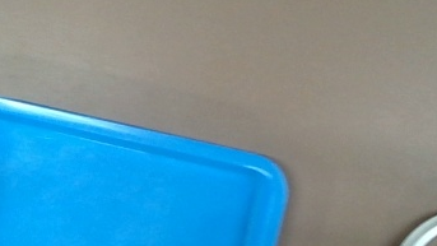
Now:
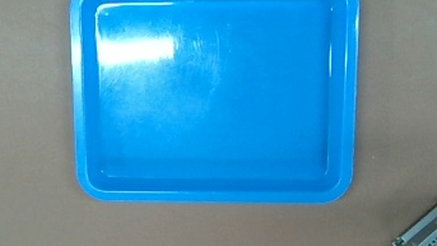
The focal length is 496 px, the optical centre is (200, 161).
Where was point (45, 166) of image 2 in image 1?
out of view
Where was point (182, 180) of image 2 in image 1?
out of view
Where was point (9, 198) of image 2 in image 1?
out of view
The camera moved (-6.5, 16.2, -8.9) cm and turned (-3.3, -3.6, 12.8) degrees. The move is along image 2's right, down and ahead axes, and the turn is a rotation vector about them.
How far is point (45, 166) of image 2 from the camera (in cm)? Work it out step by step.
Match in image 1: out of view, so can't triangulate
Depth ≈ 63.5 cm
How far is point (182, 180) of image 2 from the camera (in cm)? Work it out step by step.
Match in image 1: out of view, so can't triangulate
Depth ≈ 62.5 cm
